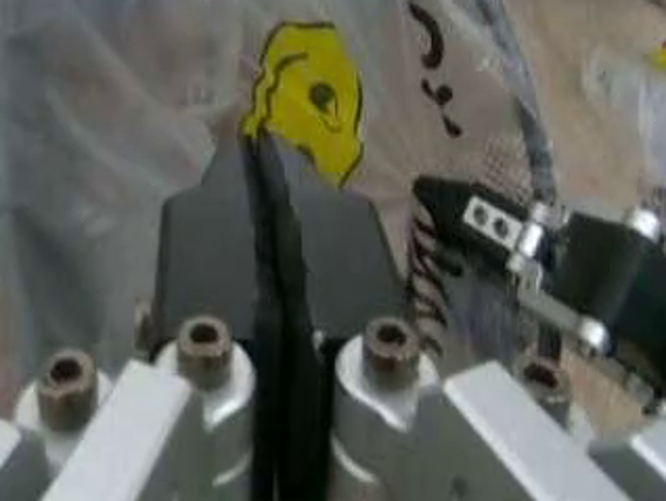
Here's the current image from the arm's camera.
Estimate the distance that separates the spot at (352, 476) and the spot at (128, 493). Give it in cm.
3.5 cm

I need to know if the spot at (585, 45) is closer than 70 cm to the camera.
No

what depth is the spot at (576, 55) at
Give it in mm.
1148 mm

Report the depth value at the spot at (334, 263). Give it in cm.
11.0 cm

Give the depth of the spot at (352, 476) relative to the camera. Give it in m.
0.093 m

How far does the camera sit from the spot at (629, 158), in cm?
104.7 cm

